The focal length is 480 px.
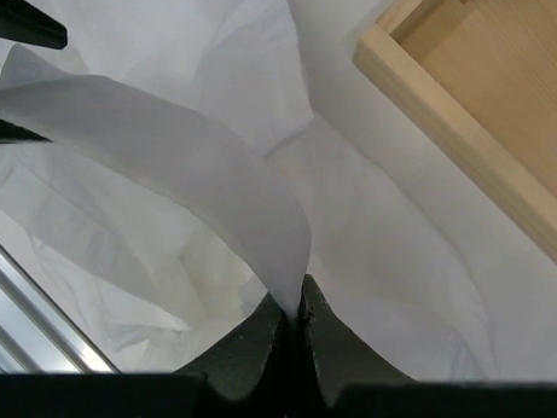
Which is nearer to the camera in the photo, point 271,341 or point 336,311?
point 271,341

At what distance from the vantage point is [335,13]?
0.375 metres

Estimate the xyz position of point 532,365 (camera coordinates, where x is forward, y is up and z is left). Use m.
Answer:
(0.356, -0.123, -0.199)

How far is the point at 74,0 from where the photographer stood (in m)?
0.385

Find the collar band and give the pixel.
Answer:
(161, 147)

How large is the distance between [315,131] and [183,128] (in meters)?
0.237

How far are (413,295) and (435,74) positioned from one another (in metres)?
0.174

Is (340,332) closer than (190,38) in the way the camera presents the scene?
Yes

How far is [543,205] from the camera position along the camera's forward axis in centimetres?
31.1

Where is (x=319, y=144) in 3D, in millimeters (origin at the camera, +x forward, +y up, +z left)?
(371, 50, -32)

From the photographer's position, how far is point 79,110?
14.3 centimetres

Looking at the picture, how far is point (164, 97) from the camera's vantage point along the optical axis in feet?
1.242

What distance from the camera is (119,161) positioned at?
13.2cm

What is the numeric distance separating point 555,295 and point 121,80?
1.251 feet

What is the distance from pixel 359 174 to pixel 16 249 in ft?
0.902

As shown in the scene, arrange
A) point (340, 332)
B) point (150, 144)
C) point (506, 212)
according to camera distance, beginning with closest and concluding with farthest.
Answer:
1. point (340, 332)
2. point (150, 144)
3. point (506, 212)

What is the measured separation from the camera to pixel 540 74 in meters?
0.360

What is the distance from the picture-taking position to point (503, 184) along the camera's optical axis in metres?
0.320
